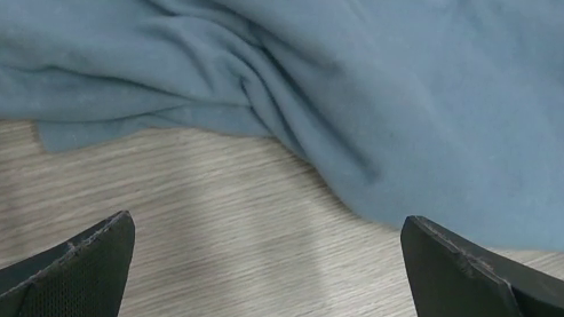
The left-right offset of the blue fabric @ x=453, y=69 with respect to the end effector is 0.113 metres to the right.
Measured along the approach axis, the fingertips are short of the blue fabric @ x=453, y=69 by 0.149 metres.
